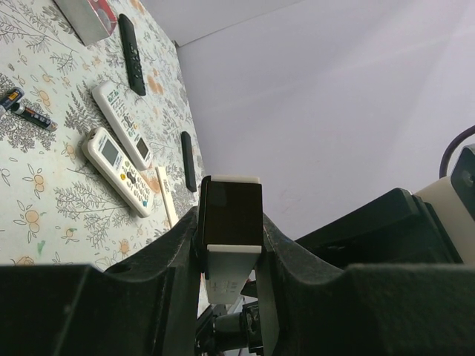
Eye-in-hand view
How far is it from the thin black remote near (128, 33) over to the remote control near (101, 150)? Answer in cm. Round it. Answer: roughly 31 cm
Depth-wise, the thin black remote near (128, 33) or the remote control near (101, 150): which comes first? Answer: It looks like the remote control is nearer.
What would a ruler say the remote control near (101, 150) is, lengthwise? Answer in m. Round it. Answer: It measures roughly 0.13 m.
